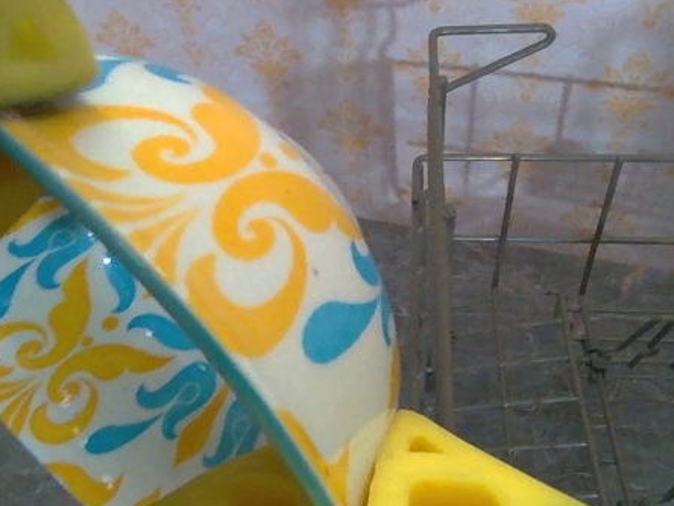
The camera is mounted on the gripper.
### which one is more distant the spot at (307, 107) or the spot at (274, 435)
spot at (307, 107)

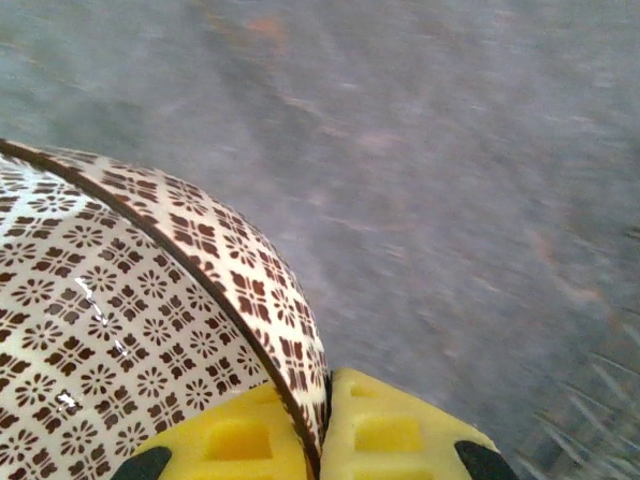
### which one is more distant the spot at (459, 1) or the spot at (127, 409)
spot at (459, 1)

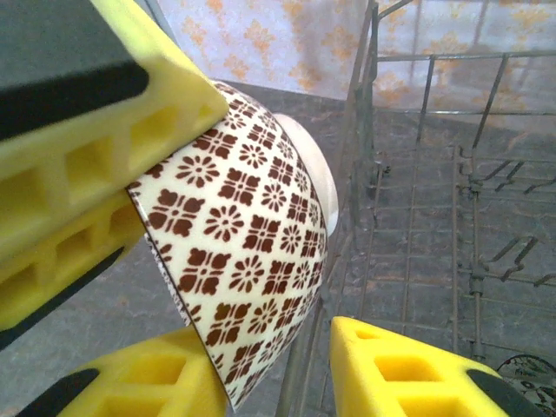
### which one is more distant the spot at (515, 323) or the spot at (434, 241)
spot at (434, 241)

